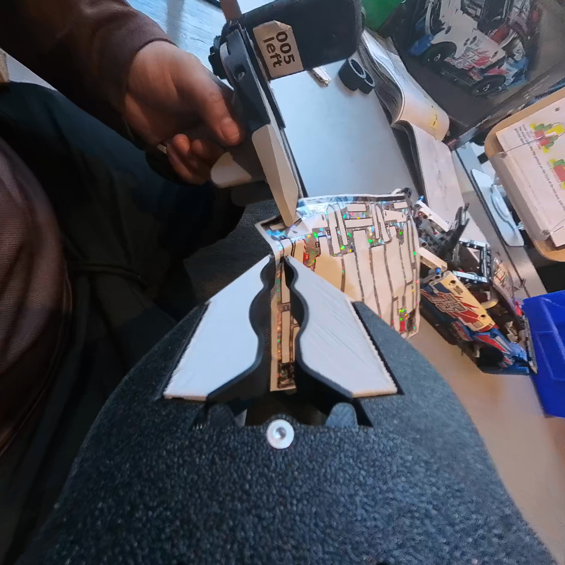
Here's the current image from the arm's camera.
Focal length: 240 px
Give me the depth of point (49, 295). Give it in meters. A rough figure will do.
0.17 m

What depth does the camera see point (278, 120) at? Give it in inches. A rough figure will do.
8 in

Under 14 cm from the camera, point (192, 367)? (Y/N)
Y

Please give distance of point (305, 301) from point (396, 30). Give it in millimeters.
877 mm

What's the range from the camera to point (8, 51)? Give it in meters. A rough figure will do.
0.18 m

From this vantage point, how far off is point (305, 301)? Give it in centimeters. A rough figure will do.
10 cm

